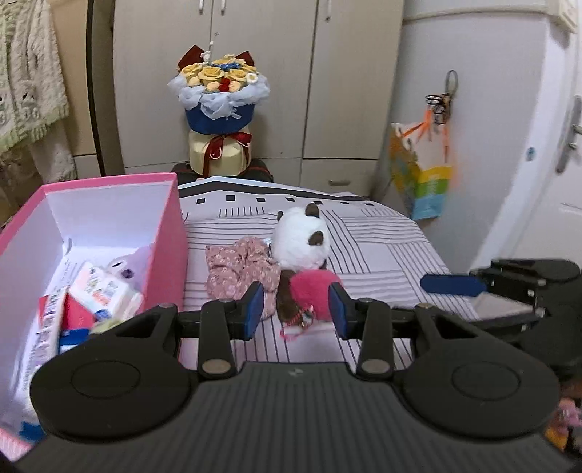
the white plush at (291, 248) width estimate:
2.6 inches
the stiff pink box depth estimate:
11.1 inches
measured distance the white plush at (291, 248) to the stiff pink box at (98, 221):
9.9 inches
